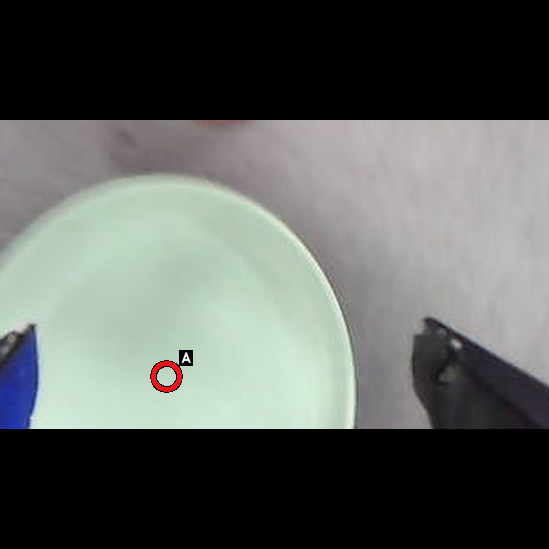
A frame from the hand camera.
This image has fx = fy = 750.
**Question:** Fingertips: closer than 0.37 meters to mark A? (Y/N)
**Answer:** Y

